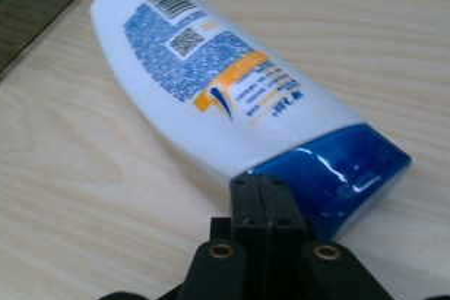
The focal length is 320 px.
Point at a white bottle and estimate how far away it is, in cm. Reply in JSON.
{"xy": [252, 120], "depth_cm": 12.2}
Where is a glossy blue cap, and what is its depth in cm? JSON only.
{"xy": [342, 170], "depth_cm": 11.0}
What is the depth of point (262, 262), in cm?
7.6
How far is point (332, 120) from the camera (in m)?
0.118
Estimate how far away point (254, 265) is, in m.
0.076
